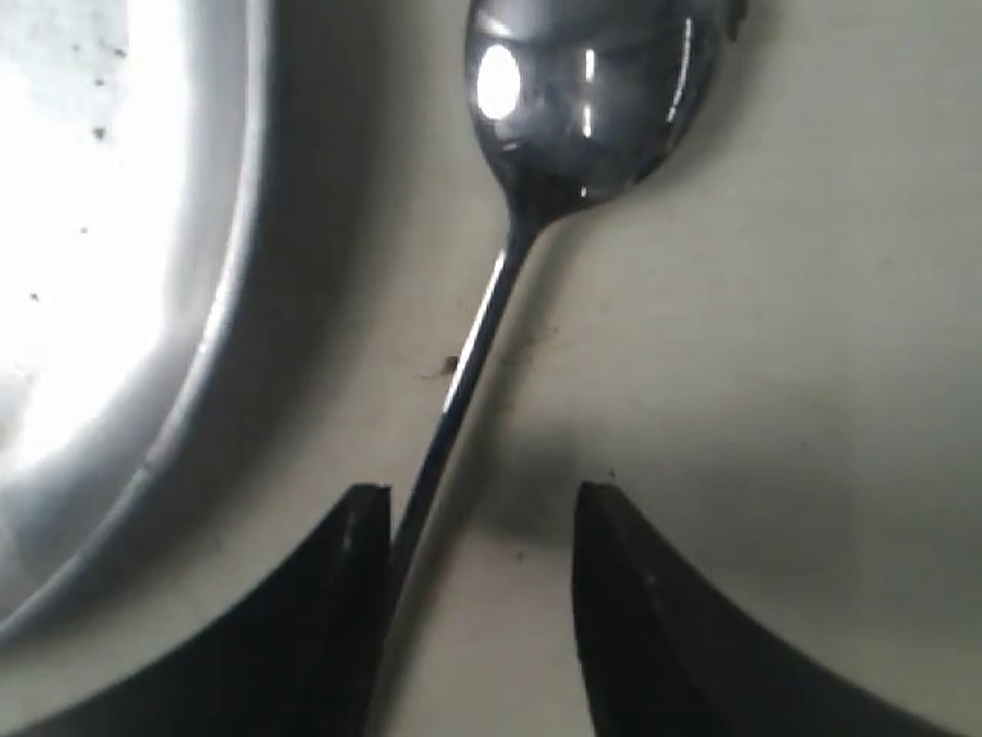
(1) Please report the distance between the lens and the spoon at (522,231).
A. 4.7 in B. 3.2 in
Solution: A
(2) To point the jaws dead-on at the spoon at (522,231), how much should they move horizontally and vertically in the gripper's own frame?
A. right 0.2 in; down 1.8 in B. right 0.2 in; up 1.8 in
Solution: B
